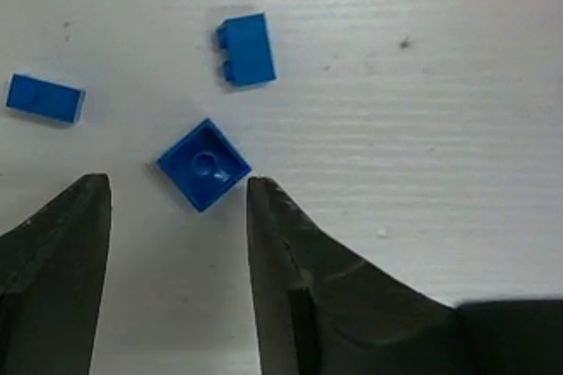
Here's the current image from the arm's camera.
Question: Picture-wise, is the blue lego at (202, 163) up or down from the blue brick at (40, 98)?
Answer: down

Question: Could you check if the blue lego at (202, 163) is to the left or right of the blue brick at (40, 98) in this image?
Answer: right

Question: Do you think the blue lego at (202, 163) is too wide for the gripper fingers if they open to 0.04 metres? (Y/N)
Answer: N

